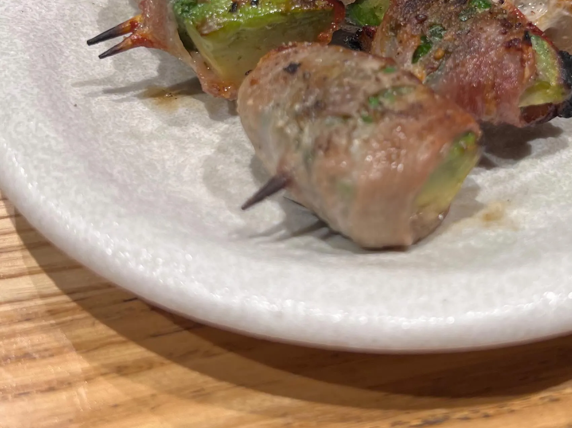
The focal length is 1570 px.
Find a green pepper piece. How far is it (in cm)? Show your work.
Location: (246, 21)
Opposite edges: (178, 28), (333, 11)
Size in pixels = sqrt((333 - 178)^2 + (28 - 11)^2) = 156 px
Physical size ≈ 3.3 cm
Distance from the camera = focal length * physical size / size in pixels = 1570 * 3.3 / 156 = 33.2 cm
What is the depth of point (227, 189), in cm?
31.8
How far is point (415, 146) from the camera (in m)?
0.293
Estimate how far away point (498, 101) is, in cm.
31.9
